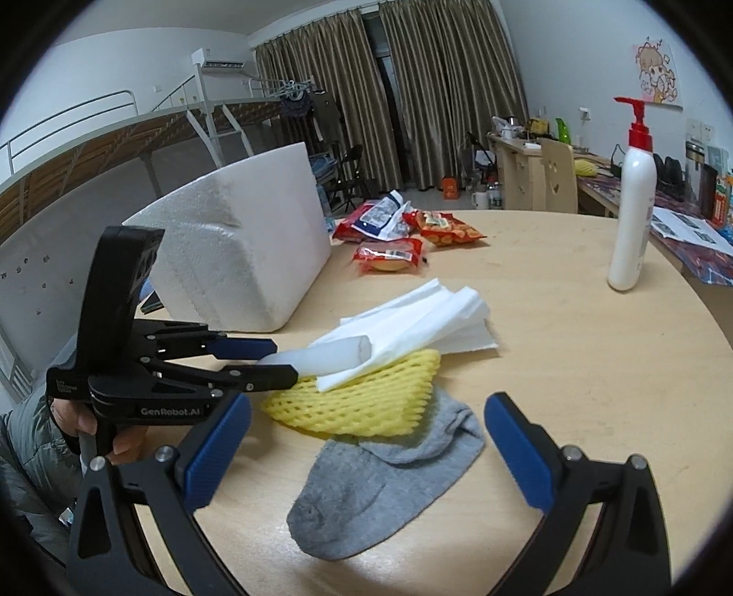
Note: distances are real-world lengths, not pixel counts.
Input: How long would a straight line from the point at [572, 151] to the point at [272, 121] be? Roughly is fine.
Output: Approximately 401 cm.
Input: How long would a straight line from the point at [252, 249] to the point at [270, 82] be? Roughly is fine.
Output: Approximately 422 cm.
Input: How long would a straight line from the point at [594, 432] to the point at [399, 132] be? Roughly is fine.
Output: Approximately 386 cm.
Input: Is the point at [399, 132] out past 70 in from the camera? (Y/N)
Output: Y.
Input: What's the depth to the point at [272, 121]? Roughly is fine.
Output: Approximately 318 cm.
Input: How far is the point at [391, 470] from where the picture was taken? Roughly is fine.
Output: Approximately 13 cm.
